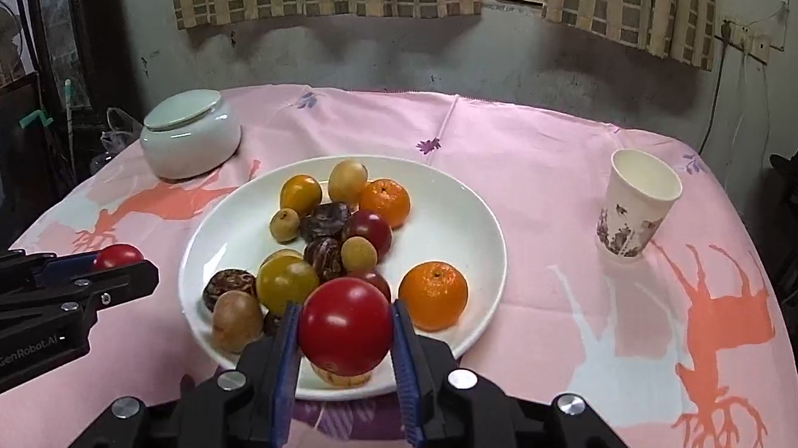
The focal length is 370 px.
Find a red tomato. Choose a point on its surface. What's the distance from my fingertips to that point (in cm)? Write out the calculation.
Where the fingertips would meet: at (351, 319), depth: about 12.9 cm
Red tomato: at (344, 330), depth: about 10.2 cm
Ahead = object depth - fingertip depth = 10.2 - 12.9 = -2.7 cm
Right of the fingertips: about -0.2 cm
Down from the fingertips: about -0.4 cm
Distance = sqrt(ahead^2 + right^2 + down^2) = sqrt((-2.7)^2 + (-0.2)^2 + (-0.4)^2) = 2.7 cm
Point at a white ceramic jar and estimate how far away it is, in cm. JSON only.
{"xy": [192, 132], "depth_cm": 40.2}
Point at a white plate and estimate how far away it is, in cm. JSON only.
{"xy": [453, 226], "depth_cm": 30.7}
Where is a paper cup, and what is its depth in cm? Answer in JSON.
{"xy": [635, 221], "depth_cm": 22.8}
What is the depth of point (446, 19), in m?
0.82
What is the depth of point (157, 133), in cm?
39.9
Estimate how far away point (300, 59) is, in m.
1.03
